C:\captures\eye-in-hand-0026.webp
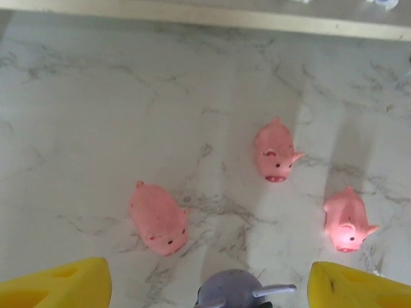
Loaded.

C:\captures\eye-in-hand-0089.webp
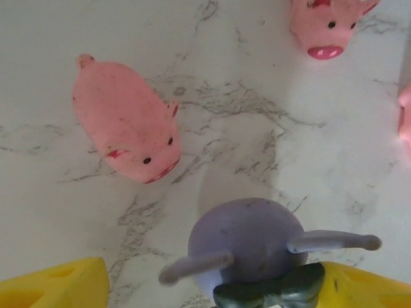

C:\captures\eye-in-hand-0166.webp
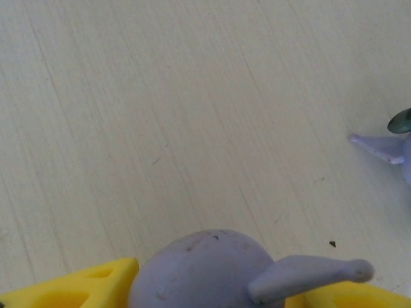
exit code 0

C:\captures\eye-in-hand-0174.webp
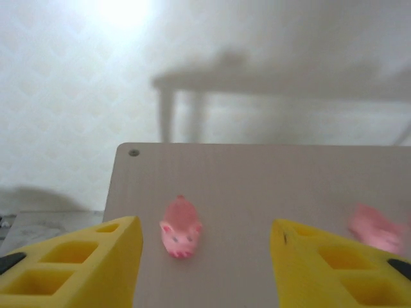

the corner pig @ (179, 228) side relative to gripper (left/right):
left
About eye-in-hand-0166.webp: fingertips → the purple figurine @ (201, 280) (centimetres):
3.2
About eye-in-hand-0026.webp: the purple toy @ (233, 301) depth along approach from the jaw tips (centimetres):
3.6
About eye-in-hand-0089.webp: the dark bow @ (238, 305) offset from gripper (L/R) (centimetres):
right by 0.7
